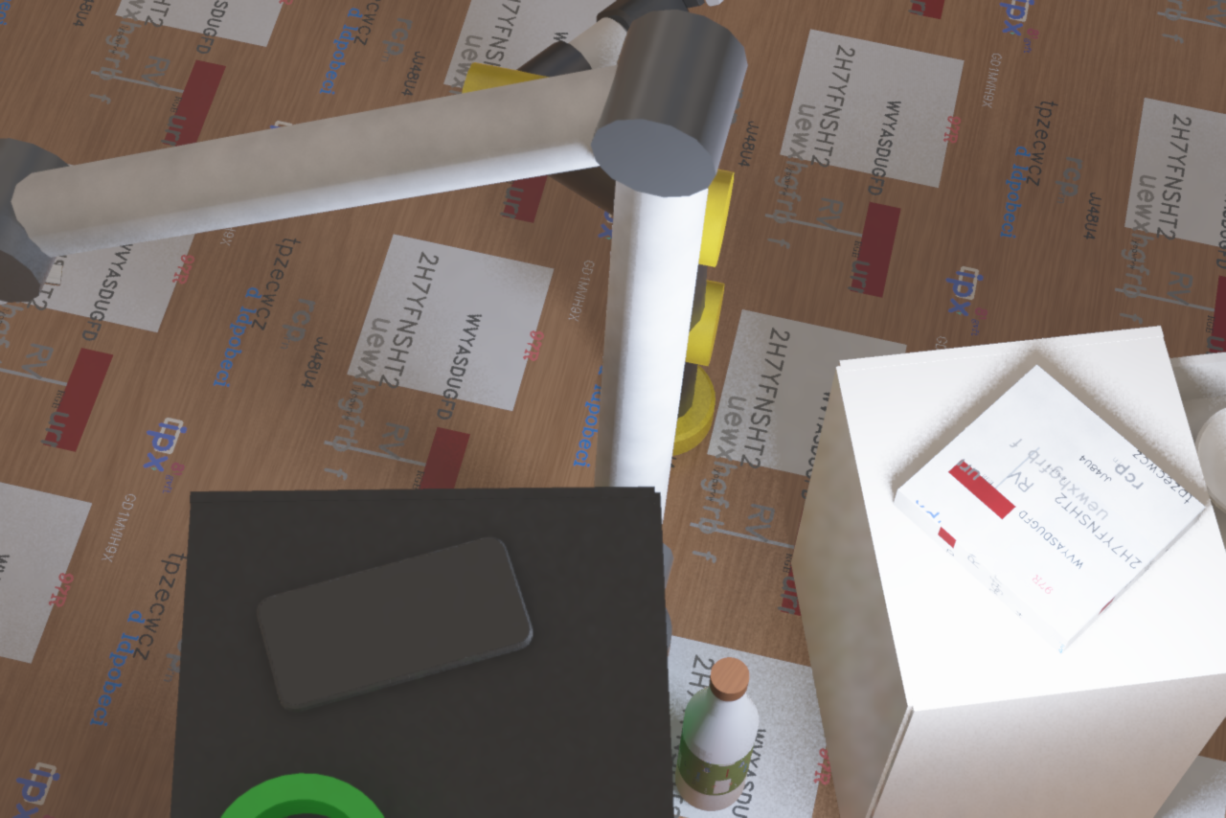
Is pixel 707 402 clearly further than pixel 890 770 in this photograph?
Yes

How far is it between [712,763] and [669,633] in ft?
0.56

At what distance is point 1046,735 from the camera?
1.74 metres

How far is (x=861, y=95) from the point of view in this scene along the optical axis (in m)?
2.35

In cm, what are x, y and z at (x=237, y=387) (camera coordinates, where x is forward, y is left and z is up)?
(216.7, 34.7, 2.0)

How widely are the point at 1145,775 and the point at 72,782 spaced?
887mm

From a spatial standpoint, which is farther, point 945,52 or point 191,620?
point 945,52

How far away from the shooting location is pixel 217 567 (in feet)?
4.62

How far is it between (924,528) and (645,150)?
499mm

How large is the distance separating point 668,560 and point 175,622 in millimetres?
444

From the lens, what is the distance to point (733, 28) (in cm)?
238.2

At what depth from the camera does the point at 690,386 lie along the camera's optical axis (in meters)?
2.09

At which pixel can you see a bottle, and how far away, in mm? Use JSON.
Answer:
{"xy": [717, 738], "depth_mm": 1852}

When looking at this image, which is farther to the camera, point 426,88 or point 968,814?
point 426,88

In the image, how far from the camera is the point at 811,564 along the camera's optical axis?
199.1 centimetres

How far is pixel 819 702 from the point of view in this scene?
79.87 inches

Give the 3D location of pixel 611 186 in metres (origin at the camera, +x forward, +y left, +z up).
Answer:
(1.770, 0.001, 0.168)

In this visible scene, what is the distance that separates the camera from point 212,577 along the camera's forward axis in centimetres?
140.4
